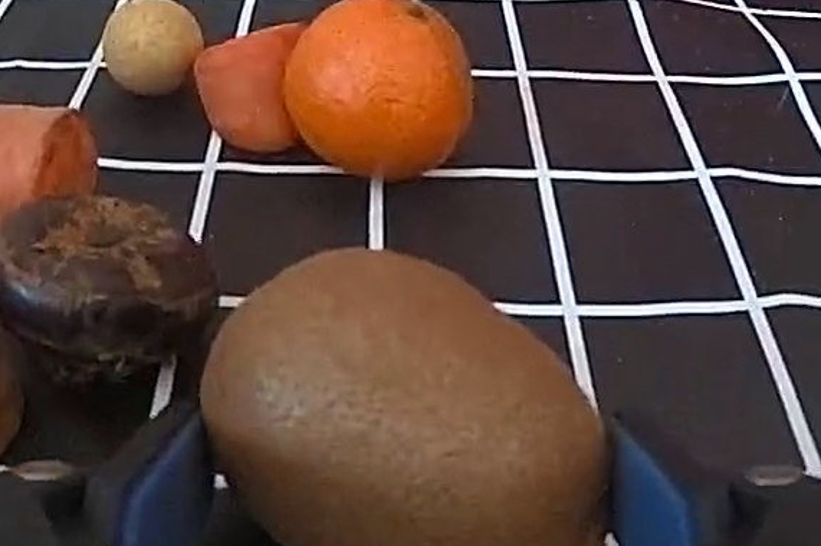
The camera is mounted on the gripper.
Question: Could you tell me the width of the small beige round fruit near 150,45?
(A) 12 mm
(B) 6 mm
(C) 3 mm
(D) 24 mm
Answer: (D) 24 mm

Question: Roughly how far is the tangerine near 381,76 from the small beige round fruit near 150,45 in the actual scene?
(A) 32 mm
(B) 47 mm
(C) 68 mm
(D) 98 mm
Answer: (C) 68 mm

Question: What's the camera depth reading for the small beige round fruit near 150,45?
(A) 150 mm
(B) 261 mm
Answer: (B) 261 mm

